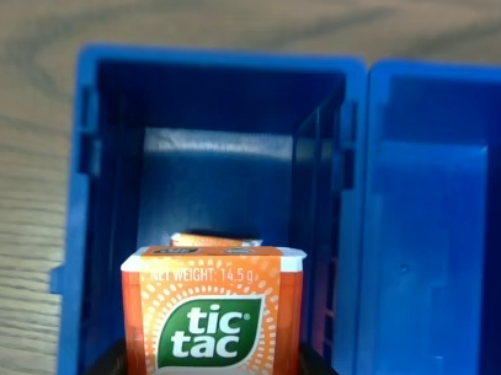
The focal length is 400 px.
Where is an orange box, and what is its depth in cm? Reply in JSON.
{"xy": [211, 296], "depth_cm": 7.4}
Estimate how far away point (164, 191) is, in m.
0.213
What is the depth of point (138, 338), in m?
0.075
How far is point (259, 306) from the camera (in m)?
0.074
